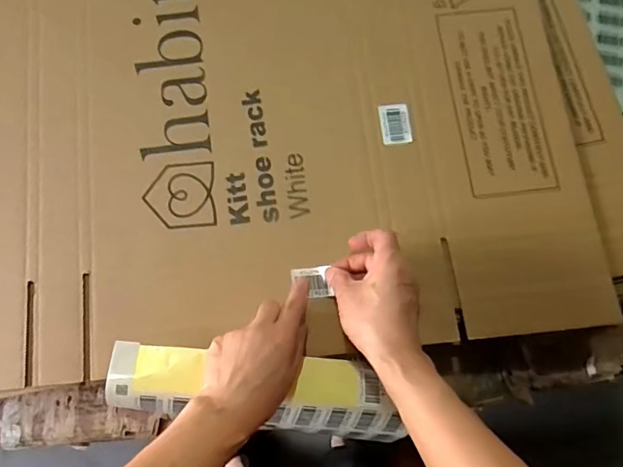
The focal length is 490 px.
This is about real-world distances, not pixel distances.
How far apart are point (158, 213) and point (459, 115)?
1.098 feet

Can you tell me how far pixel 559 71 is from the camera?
1.843 ft

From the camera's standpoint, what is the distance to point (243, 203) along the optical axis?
51.3 centimetres

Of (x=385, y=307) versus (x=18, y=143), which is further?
(x=18, y=143)

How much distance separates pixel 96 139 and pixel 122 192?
0.07m

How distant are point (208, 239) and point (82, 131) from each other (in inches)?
7.34

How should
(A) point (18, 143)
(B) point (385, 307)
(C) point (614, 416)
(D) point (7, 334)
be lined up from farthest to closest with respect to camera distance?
1. (C) point (614, 416)
2. (A) point (18, 143)
3. (D) point (7, 334)
4. (B) point (385, 307)

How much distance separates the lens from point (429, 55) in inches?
21.82

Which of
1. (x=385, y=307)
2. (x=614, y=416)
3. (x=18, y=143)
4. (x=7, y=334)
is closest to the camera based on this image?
(x=385, y=307)

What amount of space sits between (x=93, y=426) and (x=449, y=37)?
1.918 feet

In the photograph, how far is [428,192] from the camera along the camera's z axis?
521 mm

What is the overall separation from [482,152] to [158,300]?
369mm

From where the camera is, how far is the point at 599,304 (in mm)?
500

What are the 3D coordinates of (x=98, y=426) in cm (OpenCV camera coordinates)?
(-23.7, 21.6, 53.3)

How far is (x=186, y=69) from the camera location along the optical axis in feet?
1.78

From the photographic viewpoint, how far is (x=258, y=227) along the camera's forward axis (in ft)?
1.68

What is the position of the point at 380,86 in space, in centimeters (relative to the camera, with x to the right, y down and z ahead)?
(7.4, -15.9, 54.4)

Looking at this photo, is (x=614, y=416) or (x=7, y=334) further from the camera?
(x=614, y=416)

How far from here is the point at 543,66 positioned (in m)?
0.56

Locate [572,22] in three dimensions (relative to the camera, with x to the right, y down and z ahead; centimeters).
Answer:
(28.6, -23.2, 57.1)

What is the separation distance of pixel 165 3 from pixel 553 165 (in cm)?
46.2

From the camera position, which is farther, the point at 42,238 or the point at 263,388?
the point at 42,238

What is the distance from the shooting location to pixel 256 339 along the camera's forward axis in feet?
1.39
